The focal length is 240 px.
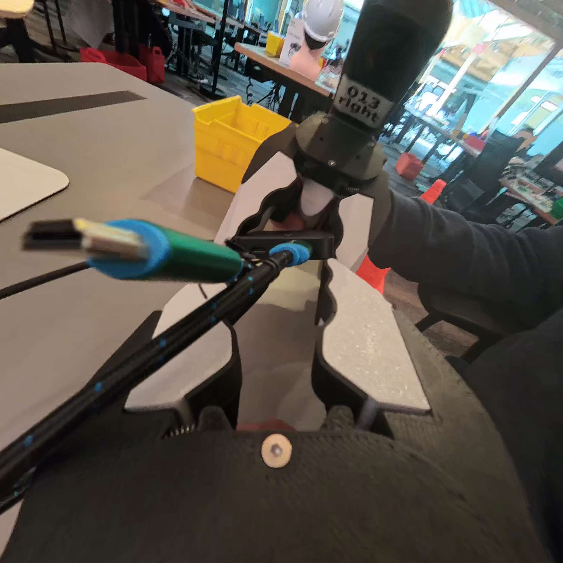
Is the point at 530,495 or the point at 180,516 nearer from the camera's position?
the point at 180,516

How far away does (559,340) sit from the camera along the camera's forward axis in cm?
23.1

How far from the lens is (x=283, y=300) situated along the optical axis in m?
0.315

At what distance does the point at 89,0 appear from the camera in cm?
230.5

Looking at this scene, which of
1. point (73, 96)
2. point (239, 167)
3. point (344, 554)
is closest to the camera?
point (344, 554)

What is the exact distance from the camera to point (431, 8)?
0.117 meters

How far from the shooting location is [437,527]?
0.132ft

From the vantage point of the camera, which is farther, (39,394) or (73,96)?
(73,96)

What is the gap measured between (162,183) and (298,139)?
29.6cm

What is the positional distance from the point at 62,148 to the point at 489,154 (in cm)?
280.9

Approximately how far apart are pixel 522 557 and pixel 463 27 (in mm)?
7983

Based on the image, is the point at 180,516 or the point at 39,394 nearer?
the point at 180,516

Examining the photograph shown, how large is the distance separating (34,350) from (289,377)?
21.3 cm

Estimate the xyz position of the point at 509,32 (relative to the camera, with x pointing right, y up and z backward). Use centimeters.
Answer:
(446.1, 486.5, -482.6)

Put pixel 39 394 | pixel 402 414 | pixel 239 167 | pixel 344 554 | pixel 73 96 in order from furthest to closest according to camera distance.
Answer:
1. pixel 73 96
2. pixel 239 167
3. pixel 39 394
4. pixel 402 414
5. pixel 344 554

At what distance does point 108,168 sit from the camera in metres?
0.367

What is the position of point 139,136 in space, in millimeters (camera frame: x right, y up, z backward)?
(-274, 280, -467)

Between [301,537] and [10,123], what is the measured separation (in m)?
0.582

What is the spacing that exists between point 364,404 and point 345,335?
2.3 cm

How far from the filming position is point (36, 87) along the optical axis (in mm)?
452

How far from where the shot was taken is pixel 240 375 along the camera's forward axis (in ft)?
0.247

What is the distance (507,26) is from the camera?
15.725 ft

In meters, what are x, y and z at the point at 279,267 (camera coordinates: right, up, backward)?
(-0.001, 0.005, -0.092)
